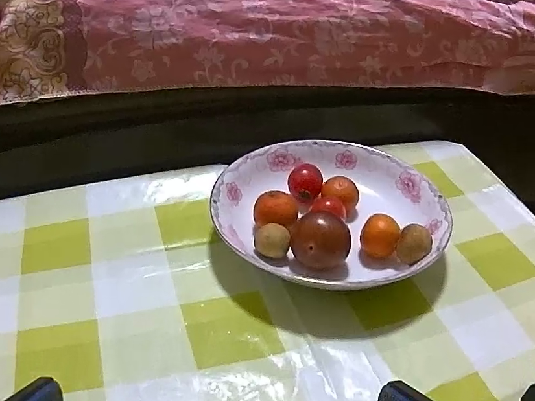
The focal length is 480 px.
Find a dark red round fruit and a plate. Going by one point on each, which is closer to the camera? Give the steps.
Dark red round fruit: pixel (321, 241), depth ≈ 31.4 cm
Plate: pixel (390, 185), depth ≈ 39.0 cm
Depths: 31.4 < 39.0
Closer: dark red round fruit
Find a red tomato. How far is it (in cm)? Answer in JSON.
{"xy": [304, 179], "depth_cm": 38.0}
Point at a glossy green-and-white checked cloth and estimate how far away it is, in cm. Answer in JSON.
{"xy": [221, 387], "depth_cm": 27.3}
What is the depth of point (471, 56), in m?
0.429
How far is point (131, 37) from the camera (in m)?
0.378
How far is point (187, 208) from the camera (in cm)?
39.9
